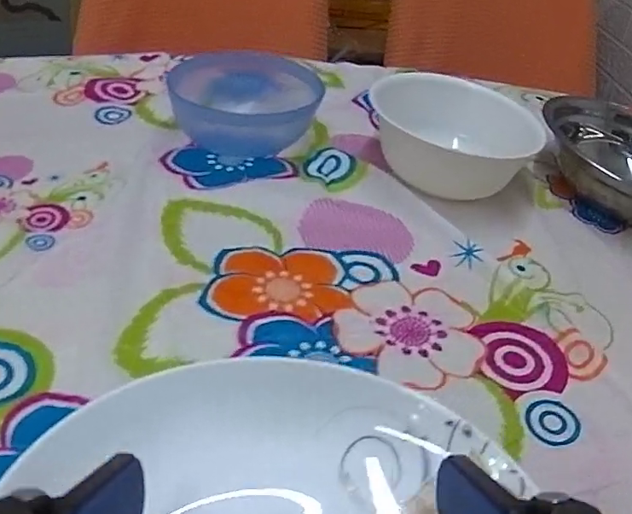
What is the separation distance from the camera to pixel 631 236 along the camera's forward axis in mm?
404

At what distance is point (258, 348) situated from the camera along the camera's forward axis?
0.918ft

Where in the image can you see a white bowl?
[455,132]

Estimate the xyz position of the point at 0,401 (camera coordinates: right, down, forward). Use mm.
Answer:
(-131, 58, 235)

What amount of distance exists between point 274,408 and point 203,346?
8.0 centimetres

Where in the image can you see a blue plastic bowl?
[246, 108]

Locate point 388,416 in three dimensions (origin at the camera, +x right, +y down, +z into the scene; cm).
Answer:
(2.4, 5.2, 20.5)

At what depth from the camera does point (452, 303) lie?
1.054ft

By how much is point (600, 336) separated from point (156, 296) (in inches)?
9.11

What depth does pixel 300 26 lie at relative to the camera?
88.8 centimetres

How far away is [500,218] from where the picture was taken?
391 mm

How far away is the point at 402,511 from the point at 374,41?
1.18 meters

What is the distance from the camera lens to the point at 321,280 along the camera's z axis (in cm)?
32.2

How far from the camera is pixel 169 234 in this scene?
33.5cm

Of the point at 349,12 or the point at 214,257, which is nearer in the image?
the point at 214,257

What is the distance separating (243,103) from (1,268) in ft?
0.73

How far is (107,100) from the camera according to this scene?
1.466 ft

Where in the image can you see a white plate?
(266, 495)

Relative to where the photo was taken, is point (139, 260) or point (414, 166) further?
point (414, 166)

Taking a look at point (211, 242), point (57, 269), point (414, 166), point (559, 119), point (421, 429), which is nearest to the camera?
point (421, 429)
